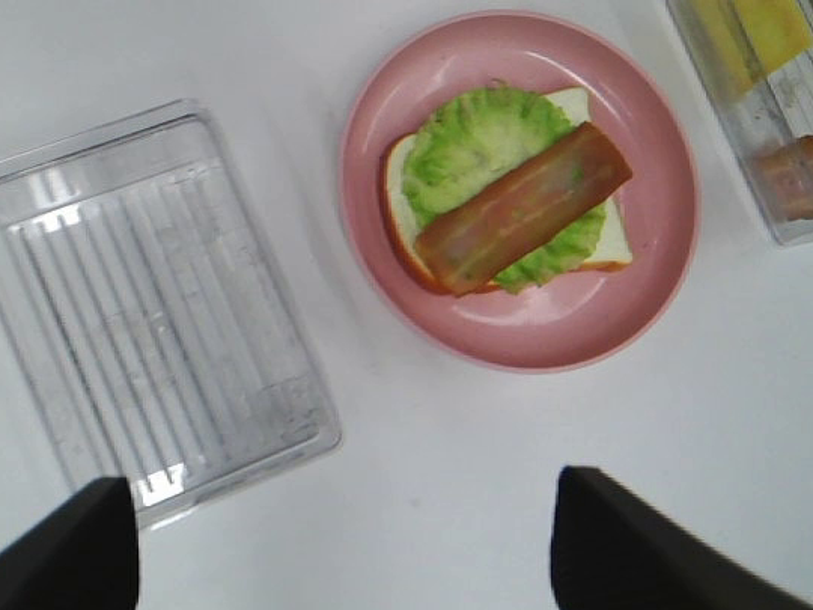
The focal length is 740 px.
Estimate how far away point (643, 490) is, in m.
0.44
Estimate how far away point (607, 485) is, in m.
0.11
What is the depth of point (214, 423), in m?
0.41
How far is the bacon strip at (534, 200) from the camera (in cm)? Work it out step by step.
Real span ~ 12.3 cm
Opposite edges: (430, 271), (615, 146)
Apparent span = sqrt((615 - 430)**2 + (271 - 146)**2) = 223 px
Depth = focal length * real span / apparent span = 740 * 12.3 / 223 = 40.8 cm
